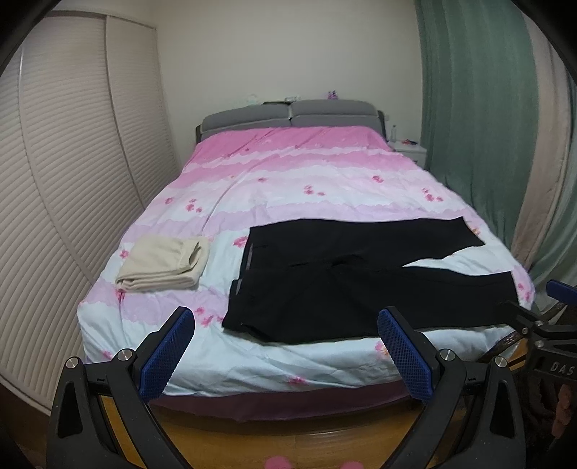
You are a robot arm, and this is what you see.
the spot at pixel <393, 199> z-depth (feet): 2.8
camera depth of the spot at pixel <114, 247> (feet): 4.1
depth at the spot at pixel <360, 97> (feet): 6.1
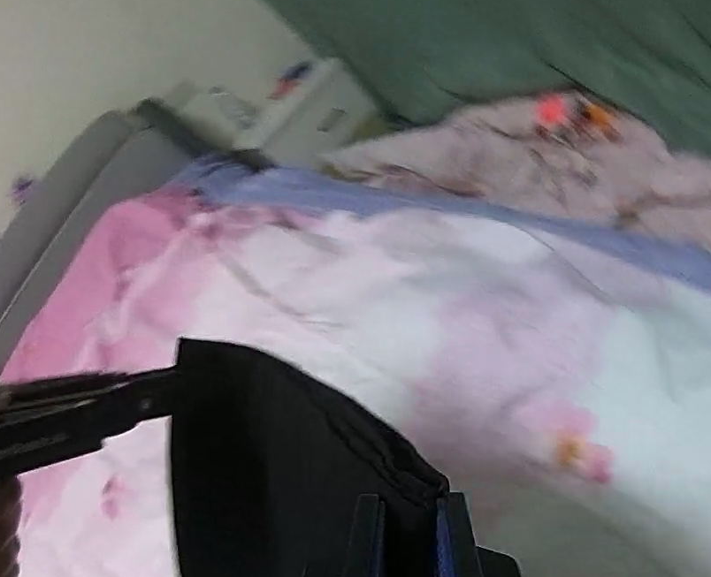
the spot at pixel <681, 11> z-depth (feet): 2.5
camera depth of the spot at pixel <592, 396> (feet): 0.9
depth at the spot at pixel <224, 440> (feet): 0.6
